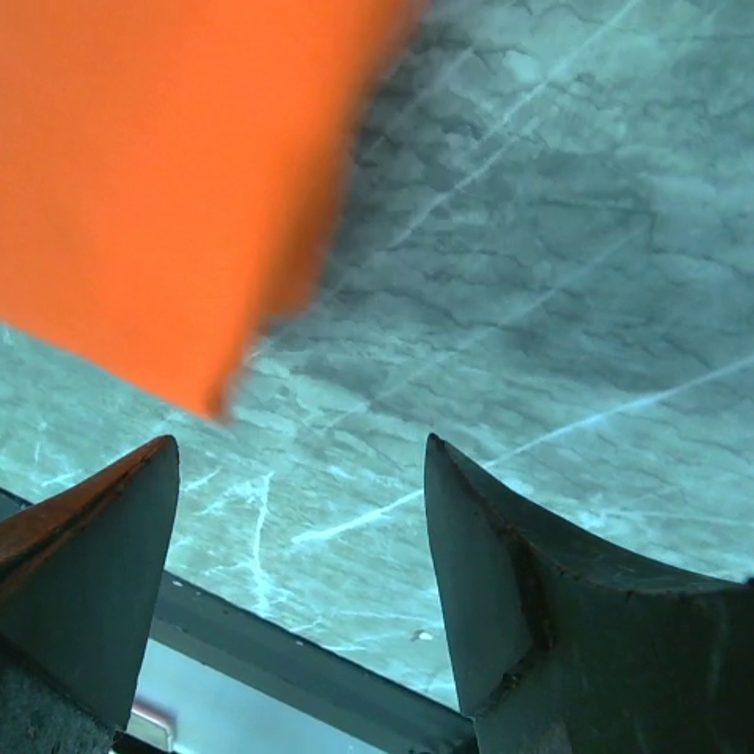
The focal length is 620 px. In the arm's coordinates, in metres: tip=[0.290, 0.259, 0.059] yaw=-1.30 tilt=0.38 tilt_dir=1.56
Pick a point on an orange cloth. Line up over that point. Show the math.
Orange cloth: at (107, 173)
Going straight down, the gripper lands at: (357, 338)
Error right in the picture ≈ -0.063 m
Error up in the picture ≈ 0.047 m
Picture right, in the arm's axes = (cos(yaw), sin(yaw)) = (cos(-1.30), sin(-1.30)) = (0.267, -0.964)
Picture up, in the arm's axes = (-sin(yaw), cos(yaw)) = (0.964, 0.267)
Move = error right × picture right + error up × picture up = -0.063 × (0.267, -0.964) + 0.047 × (0.964, 0.267) = (0.028, 0.073) m
Target = tip + move = (0.290, 0.259) + (0.028, 0.073) = (0.318, 0.332) m
Distance to move = √(0.028² + 0.073²) = 0.078 m
Lined up already (within 0.02 m)? 0.078 ≥ 0.02, so no
